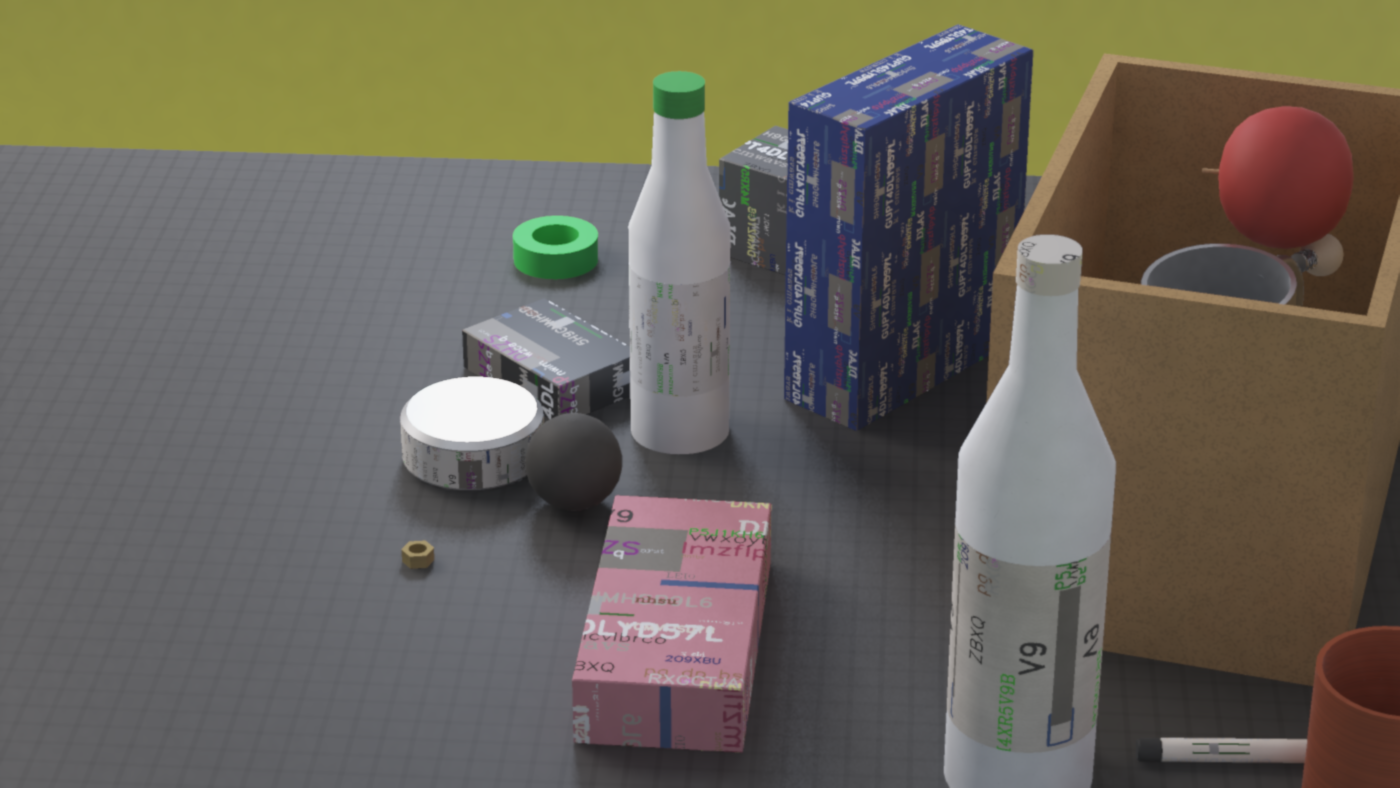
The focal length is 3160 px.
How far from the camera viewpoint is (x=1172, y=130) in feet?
6.17

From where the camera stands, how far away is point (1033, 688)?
1.55 meters

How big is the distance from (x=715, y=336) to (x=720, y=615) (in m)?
0.25

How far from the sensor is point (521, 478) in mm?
1872

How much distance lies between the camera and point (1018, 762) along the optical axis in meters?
1.57

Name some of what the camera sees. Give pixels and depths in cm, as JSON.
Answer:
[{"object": "bottle", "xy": [1031, 552], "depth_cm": 151.4}, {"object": "nut", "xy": [417, 554], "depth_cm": 179.1}]

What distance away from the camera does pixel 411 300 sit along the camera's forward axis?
6.821 feet

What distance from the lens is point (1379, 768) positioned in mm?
1527

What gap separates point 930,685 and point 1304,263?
0.33 meters

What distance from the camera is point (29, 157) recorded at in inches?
89.43

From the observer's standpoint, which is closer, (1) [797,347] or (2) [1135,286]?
(2) [1135,286]

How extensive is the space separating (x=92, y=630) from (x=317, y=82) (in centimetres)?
289.5

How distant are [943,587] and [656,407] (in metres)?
0.22

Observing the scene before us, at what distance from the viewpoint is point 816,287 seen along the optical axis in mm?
1906

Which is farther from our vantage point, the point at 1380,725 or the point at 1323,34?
the point at 1323,34

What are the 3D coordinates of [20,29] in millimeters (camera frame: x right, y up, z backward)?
(-1019, 546, -4737)

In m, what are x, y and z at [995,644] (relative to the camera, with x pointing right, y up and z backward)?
(0.145, -0.123, -1.545)

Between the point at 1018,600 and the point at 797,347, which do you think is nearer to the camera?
the point at 1018,600
